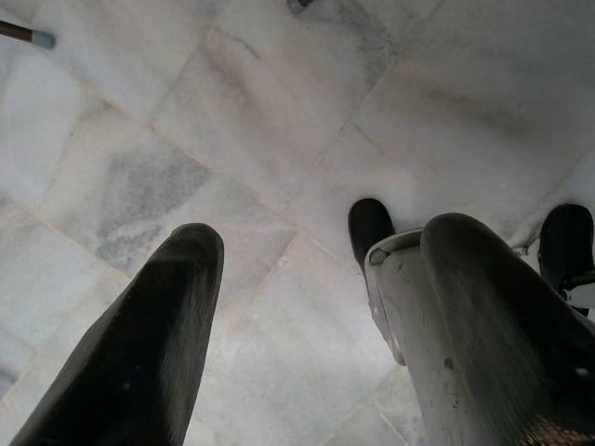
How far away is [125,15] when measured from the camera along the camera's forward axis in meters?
0.650

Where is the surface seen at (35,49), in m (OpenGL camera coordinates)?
(-0.471, 0.309, -0.671)

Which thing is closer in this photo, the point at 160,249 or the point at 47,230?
the point at 160,249

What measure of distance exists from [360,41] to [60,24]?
0.526 m

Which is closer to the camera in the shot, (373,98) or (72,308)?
(373,98)

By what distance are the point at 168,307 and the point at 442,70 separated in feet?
2.134

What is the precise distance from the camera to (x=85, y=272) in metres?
0.692

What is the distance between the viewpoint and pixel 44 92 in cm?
67.1

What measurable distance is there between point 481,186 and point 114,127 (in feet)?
2.055

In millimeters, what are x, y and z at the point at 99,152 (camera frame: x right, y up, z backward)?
(-356, 124, -667)

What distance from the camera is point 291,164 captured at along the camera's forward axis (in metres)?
0.631

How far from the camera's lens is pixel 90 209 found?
67.8cm

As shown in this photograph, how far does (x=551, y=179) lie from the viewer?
0.595m

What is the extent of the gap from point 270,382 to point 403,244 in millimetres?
504

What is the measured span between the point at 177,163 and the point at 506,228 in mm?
556

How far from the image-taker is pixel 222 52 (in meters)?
0.633

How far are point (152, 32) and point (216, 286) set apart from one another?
682 mm

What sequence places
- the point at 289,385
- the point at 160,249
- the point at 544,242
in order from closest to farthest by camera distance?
the point at 160,249
the point at 544,242
the point at 289,385

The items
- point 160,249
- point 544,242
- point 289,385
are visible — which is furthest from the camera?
point 289,385

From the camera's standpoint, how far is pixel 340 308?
0.643 meters

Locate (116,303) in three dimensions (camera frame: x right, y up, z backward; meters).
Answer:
(-0.032, -0.014, -0.066)

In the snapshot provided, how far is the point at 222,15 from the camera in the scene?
24.95 inches
